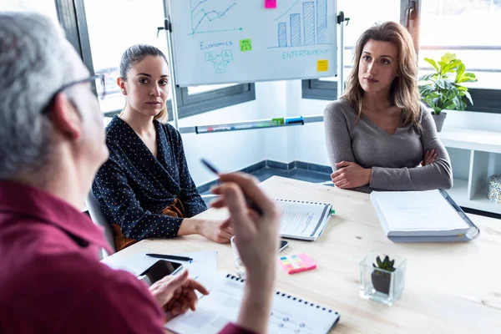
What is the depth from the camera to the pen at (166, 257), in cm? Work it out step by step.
Edges: (145, 254), (192, 259)
Actual size across the line of sight: about 13.0 cm
Apparent size = sqrt((192 - 145)^2 + (259 - 254)^2) = 47 px
Focal length: about 450 px
Distance from the camera = focal length * actual size / apparent size = 450 * 13.0 / 47 = 124.5 cm
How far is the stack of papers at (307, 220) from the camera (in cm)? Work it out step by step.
Edges: (278, 205), (331, 205)
Actual size across the line of sight: about 17.0 cm
Apparent size = 331 - 278 = 53 px
Distance from the camera = focal length * actual size / apparent size = 450 * 17.0 / 53 = 144.3 cm
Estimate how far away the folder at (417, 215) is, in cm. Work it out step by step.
Edges: (370, 194), (478, 233)
Actual size across the line of sight: about 34.7 cm
Apparent size = sqrt((478 - 370)^2 + (233 - 194)^2) = 115 px
Distance from the camera = focal length * actual size / apparent size = 450 * 34.7 / 115 = 135.8 cm
